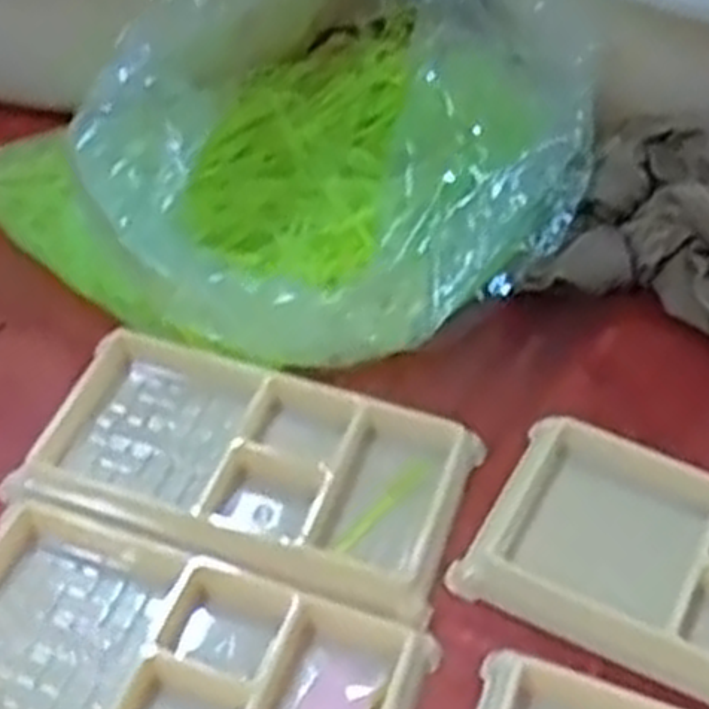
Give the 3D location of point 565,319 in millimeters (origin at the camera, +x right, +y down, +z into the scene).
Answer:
(79, -13, 449)

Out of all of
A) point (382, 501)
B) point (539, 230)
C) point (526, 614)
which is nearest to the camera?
point (526, 614)

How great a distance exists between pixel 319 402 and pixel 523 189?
10.4cm

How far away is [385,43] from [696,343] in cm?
18.4

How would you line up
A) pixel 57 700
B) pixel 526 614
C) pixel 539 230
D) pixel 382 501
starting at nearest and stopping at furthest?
1. pixel 57 700
2. pixel 526 614
3. pixel 382 501
4. pixel 539 230

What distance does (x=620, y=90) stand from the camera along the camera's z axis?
48.9 centimetres

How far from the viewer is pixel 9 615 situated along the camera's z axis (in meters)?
0.338

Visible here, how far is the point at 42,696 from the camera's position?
319mm

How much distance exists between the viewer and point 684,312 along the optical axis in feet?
1.472

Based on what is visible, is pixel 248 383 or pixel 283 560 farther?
pixel 248 383

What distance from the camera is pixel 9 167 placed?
464mm

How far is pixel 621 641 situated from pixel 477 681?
0.147ft

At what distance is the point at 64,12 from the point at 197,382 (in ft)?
0.588

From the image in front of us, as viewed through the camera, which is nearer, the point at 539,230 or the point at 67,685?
the point at 67,685

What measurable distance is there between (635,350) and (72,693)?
9.37 inches

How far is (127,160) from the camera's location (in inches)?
14.88

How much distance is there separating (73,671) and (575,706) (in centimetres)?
14.1

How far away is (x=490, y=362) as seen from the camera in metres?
0.433

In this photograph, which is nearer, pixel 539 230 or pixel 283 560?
pixel 283 560

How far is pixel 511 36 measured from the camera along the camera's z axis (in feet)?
1.569

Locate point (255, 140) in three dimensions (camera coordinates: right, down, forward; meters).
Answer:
(-0.041, -0.088, 0.491)

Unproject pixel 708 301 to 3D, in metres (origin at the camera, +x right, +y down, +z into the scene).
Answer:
(0.130, -0.019, 0.442)

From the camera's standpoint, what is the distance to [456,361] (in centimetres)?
42.9
